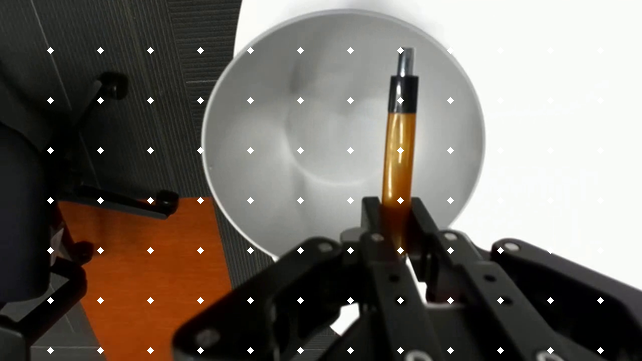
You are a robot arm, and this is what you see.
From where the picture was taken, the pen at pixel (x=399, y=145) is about 145 mm away.
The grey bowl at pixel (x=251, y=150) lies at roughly 260 mm from the camera.
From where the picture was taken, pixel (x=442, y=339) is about 84 mm away.
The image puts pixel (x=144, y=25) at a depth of 952 mm.
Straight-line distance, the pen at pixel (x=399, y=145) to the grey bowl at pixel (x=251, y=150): 141 mm.
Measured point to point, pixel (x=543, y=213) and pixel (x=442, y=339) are 274 mm apart.
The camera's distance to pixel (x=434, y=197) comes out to 258 mm.
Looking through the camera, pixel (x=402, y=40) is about 213 mm away.
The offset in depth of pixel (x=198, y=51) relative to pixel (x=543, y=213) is 665 mm.
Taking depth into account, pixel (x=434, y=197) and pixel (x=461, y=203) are 26 mm apart.
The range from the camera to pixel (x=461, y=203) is 234 mm.
